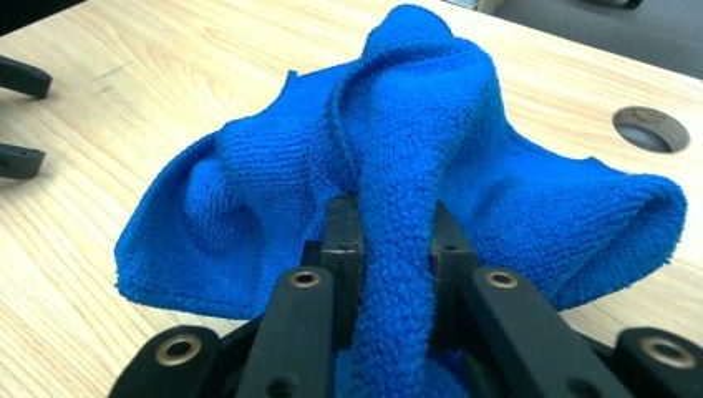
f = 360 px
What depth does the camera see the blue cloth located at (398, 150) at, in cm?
9.1

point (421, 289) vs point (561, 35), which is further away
point (561, 35)

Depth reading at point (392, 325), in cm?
7.3

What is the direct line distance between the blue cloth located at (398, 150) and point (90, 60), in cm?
37.6

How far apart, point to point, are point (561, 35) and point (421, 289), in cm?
164.0

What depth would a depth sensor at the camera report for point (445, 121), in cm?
9.3

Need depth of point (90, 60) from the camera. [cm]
33.7

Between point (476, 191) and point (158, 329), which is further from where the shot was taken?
point (158, 329)

